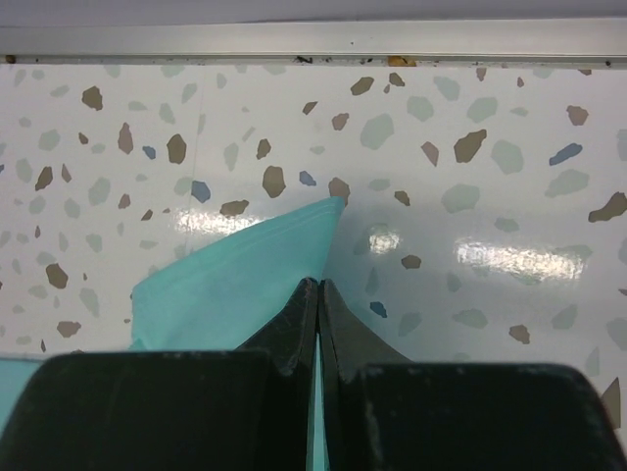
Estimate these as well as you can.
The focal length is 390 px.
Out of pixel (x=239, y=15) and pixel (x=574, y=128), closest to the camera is pixel (x=574, y=128).
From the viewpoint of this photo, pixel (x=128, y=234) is 257 mm away.
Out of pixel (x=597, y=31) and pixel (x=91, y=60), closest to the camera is pixel (x=597, y=31).
